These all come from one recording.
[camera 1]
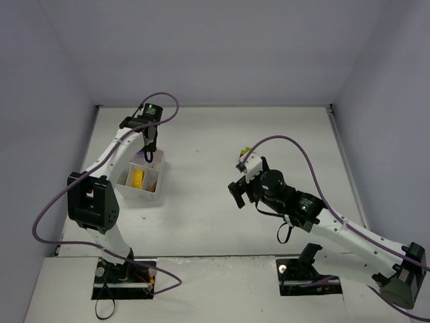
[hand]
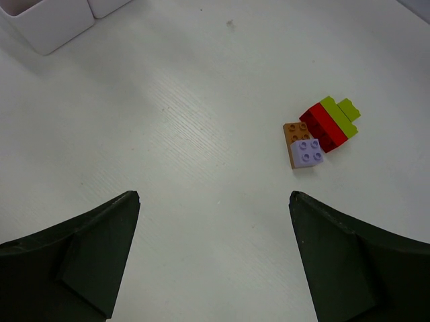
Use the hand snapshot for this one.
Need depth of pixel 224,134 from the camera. 14 in from the camera.
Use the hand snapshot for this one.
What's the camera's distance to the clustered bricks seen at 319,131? Around 14 in.
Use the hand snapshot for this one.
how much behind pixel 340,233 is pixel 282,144 That's about 11 in.
